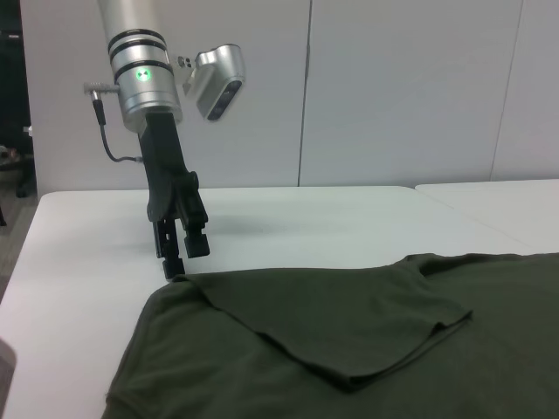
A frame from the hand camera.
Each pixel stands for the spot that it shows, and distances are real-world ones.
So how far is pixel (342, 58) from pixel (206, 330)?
575 millimetres.
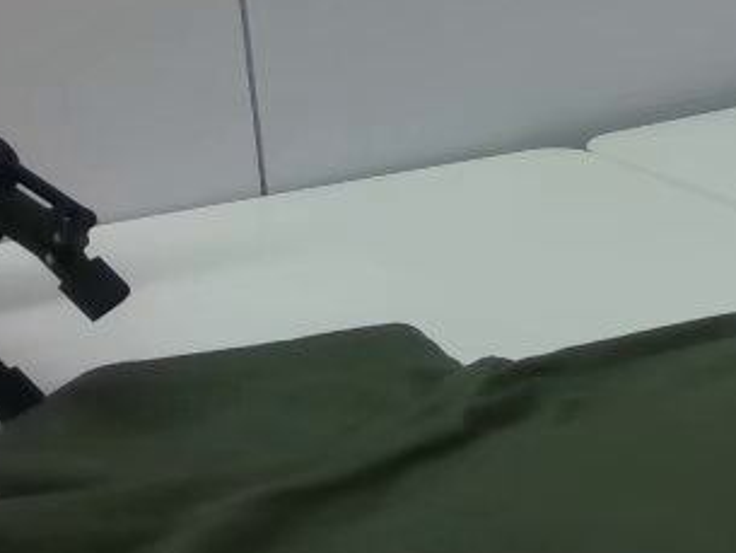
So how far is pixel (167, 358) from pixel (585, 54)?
437 millimetres.
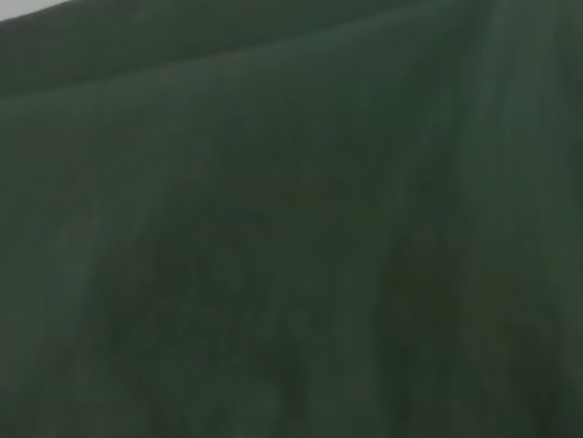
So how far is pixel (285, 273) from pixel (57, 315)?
75 millimetres.
